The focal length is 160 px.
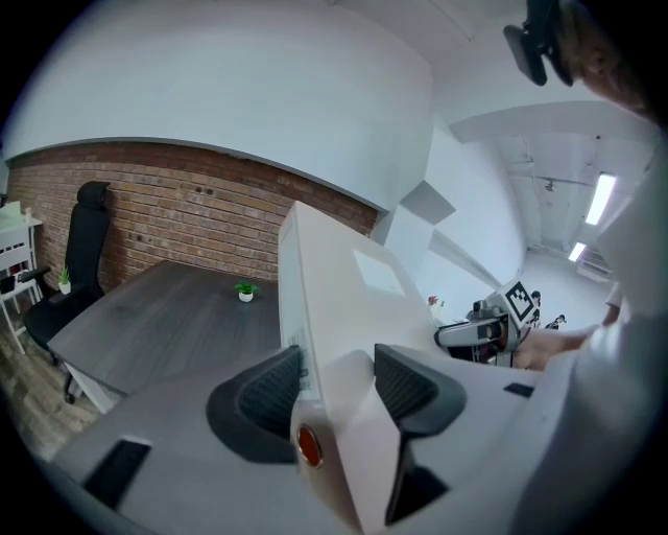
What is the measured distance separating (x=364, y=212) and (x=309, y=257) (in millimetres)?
1037

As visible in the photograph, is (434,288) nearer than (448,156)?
No

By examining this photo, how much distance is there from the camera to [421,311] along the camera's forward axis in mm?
172

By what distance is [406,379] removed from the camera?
6.0cm

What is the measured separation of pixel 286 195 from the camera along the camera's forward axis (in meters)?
0.861

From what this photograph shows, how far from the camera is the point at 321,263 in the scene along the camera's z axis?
0.124 metres

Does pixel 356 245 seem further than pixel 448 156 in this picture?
No

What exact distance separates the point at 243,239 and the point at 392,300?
37.02 inches

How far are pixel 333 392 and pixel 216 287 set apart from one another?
32.72 inches

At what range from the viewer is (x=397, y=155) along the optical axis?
0.860 metres

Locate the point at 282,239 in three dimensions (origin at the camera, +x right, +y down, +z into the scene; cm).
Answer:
(-5.0, -2.7, 14.7)

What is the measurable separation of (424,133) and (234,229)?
1.316 m

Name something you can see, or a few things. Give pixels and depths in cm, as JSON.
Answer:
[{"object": "potted plant", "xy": [245, 293], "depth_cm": 64.3}]

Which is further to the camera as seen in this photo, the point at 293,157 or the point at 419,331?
the point at 293,157

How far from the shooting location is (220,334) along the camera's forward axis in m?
0.431

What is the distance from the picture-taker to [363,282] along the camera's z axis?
0.139 metres

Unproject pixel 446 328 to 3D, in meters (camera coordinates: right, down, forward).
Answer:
(0.153, 0.083, 0.181)

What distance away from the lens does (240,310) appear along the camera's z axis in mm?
590
